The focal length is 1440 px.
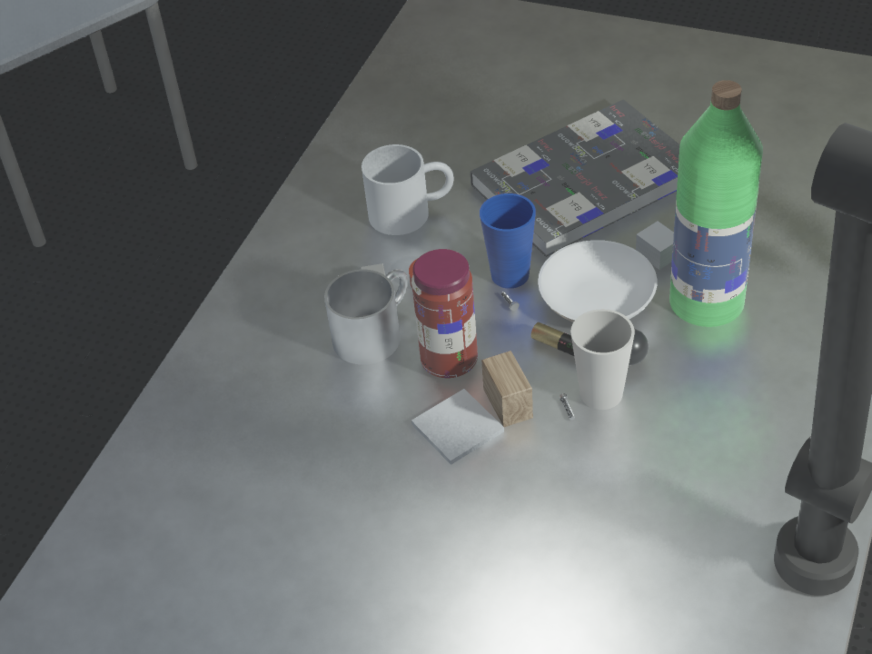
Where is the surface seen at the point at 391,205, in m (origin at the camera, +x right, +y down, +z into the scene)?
(-0.056, -0.151, 1.791)

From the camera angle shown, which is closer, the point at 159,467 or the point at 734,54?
the point at 159,467

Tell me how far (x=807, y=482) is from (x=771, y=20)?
7.716 ft

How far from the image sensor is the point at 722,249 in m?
1.591

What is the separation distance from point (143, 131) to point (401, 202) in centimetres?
169.6

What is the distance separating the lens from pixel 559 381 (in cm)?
163.8

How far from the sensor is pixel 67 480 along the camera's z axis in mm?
2631

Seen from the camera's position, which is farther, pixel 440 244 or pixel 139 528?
pixel 440 244

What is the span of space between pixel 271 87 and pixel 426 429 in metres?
1.979

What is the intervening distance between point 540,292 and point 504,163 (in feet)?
0.826

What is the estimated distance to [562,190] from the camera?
182.8cm

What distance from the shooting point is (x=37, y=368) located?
2832mm

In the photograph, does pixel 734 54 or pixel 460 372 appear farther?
pixel 734 54

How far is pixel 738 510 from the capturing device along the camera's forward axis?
149.9cm

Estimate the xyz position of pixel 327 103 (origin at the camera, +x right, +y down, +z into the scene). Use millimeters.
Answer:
(-253, -523, 3356)

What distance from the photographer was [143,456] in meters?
1.605

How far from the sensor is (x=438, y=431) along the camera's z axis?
1591mm
